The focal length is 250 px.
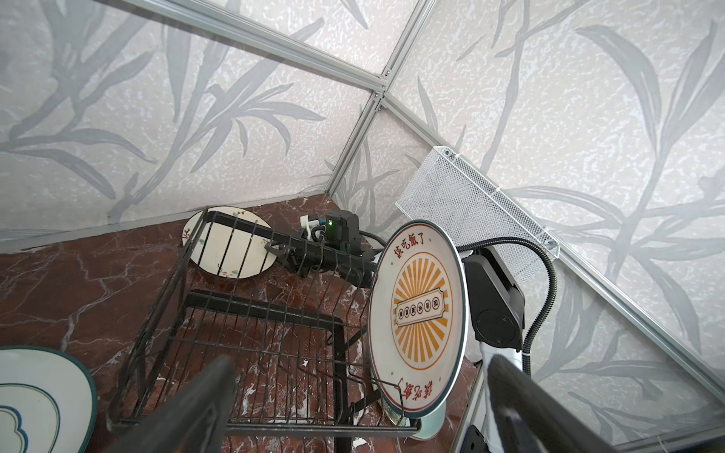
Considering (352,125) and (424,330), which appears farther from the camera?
(352,125)

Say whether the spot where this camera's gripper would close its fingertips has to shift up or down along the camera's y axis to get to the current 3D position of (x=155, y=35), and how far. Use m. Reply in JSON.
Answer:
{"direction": "up", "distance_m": 0.308}

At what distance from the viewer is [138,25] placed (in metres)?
0.347

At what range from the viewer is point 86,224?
47.3cm

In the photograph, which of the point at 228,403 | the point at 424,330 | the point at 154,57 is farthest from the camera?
the point at 154,57

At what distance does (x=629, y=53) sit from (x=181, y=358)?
3.114 feet

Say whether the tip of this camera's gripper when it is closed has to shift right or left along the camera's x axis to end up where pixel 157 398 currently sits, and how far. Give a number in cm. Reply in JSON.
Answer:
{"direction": "left", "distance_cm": 29.0}

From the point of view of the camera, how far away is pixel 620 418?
59.6 cm

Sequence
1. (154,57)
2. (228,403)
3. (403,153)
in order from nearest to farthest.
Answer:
(228,403), (154,57), (403,153)

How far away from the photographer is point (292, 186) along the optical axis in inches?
32.64

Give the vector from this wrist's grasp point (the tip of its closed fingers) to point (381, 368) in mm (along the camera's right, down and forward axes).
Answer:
(27, 122, 232)

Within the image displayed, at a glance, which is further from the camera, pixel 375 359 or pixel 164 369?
pixel 164 369

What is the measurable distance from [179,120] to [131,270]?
0.266 meters

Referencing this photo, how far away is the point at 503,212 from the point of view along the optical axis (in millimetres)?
638

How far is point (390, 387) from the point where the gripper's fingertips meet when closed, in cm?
24.3

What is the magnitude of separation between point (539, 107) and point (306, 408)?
0.756m

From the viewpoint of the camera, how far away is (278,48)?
0.464 m

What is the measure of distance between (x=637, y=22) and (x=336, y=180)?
79.1 centimetres

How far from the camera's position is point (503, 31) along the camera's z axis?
58.8cm

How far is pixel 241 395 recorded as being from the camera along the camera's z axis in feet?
1.351

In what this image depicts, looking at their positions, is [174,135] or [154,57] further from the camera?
[174,135]

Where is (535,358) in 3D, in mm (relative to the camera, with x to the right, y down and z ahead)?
(468, 335, 679)

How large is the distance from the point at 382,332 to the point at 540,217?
1.656 feet

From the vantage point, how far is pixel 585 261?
57.1cm

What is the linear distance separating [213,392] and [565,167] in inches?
28.49

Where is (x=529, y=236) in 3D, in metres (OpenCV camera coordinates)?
(0.405, 0.025, 0.610)

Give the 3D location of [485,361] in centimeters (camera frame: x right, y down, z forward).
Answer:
(19.3, 19.7, 39.2)
